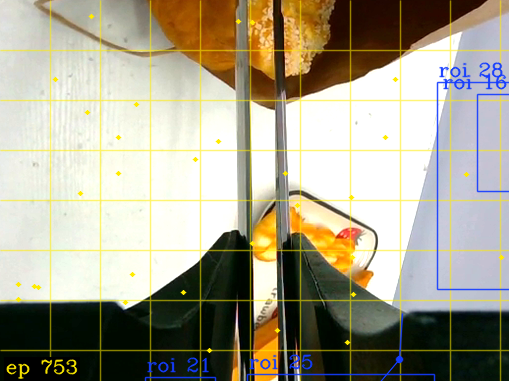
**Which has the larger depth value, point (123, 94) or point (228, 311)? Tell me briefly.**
Point (123, 94), I'd say.

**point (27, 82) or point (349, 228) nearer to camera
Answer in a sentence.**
Point (27, 82) is closer.

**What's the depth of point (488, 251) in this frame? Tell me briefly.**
Around 61 cm.

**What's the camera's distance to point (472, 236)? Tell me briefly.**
Close to 63 cm.

